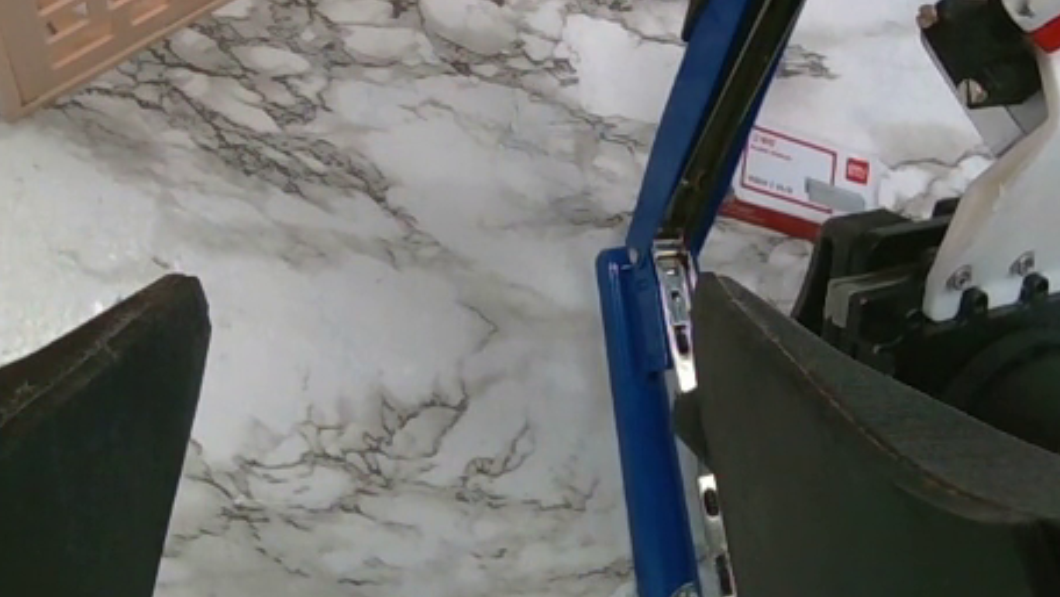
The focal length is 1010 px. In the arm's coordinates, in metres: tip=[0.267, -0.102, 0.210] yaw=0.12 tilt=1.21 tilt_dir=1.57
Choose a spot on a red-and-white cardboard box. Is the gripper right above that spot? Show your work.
Red-and-white cardboard box: at (803, 180)
Where the gripper would land: (275, 407)
Offset right in the picture ≈ 0.197 m
Offset up in the picture ≈ 0.091 m
Picture right, in the arm's axes = (cos(yaw), sin(yaw)) = (cos(0.12), sin(0.12)) = (0.993, 0.120)
Picture up, in the arm's axes = (-sin(yaw), cos(yaw)) = (-0.120, 0.993)
Move = offset right · picture right + offset up · picture up = 0.197 · (0.993, 0.120) + 0.091 · (-0.120, 0.993) = (0.185, 0.114) m
New position = tip + move = (0.267, -0.102) + (0.185, 0.114) = (0.452, 0.012) m
Length of the move = √(0.185² + 0.114²) = 0.217 m
Lined up (within 0.02 m)? 0.217 ≥ 0.02, so no
